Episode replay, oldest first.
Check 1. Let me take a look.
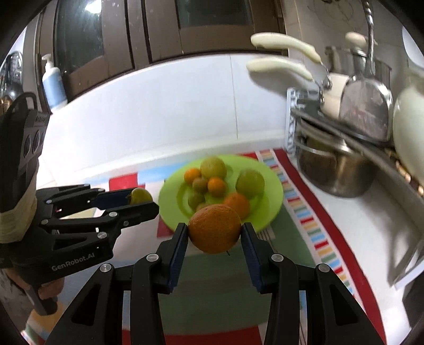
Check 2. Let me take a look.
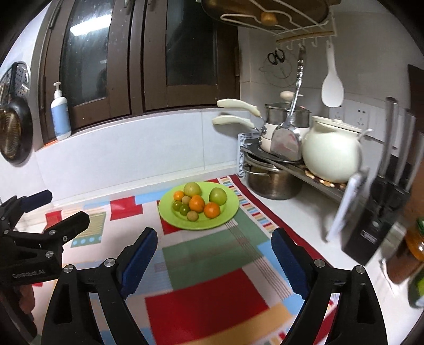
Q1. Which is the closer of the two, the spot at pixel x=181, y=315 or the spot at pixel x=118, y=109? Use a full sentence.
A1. Weighing the spot at pixel x=181, y=315 against the spot at pixel x=118, y=109 for camera distance, the nearer is the spot at pixel x=181, y=315.

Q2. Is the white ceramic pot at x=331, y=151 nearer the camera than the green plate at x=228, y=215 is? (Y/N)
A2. Y.

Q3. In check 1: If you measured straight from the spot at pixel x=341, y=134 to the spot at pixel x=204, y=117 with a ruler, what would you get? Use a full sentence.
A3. The spot at pixel x=341, y=134 and the spot at pixel x=204, y=117 sit about 27.5 cm from each other.

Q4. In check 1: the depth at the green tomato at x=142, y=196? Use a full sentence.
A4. The green tomato at x=142, y=196 has a depth from the camera of 14.6 cm.

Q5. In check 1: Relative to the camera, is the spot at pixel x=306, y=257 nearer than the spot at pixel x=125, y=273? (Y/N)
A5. N.

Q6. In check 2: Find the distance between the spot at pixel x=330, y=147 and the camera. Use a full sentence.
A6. The spot at pixel x=330, y=147 has a depth from the camera of 25.9 cm.

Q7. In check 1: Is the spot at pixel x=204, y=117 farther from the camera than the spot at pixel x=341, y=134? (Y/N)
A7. Y.

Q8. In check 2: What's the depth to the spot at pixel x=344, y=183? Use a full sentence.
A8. The range from the camera to the spot at pixel x=344, y=183 is 27.6 cm.

